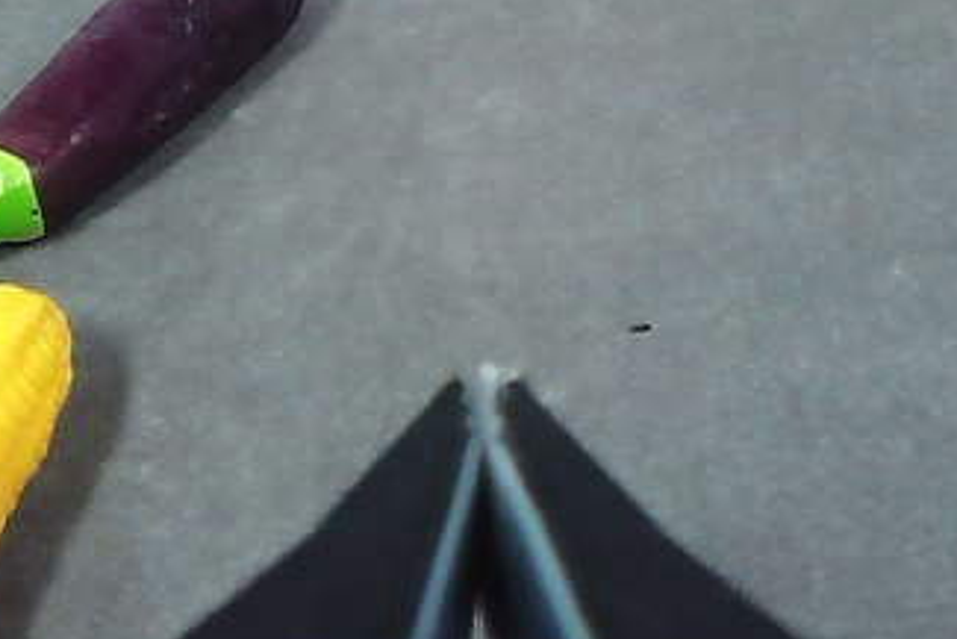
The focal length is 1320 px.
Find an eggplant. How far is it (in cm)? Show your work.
Location: (213, 1)
Endpoints: (63, 49), (158, 145)
Size in pixels = √((158 - 63)² + (145 - 49)²) = 135 px
Physical size ≈ 3.6 cm
Distance from the camera = focal length · physical size / size in pixels = 1320 · 3.6 / 135 = 35.2 cm
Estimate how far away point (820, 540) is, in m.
0.261
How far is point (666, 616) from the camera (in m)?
0.084
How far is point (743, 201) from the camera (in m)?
0.353
